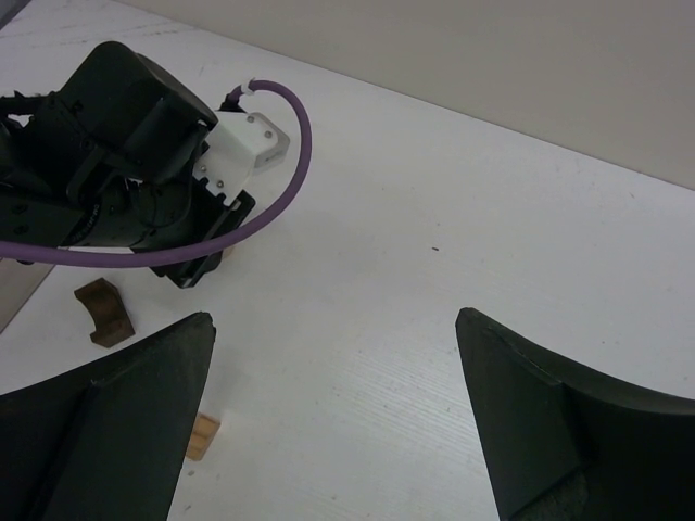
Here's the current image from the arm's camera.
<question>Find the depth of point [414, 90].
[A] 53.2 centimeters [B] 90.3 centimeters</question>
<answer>[A]</answer>
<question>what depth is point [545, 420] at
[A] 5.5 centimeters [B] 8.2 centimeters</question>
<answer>[B]</answer>
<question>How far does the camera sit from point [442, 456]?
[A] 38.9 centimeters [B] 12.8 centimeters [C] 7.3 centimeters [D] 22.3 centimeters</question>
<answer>[A]</answer>
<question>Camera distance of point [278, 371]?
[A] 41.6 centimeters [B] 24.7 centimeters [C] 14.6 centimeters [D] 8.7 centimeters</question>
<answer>[A]</answer>
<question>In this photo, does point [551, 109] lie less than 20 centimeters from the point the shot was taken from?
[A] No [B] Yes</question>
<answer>[A]</answer>
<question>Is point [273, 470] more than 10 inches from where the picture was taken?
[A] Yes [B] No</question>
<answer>[A]</answer>
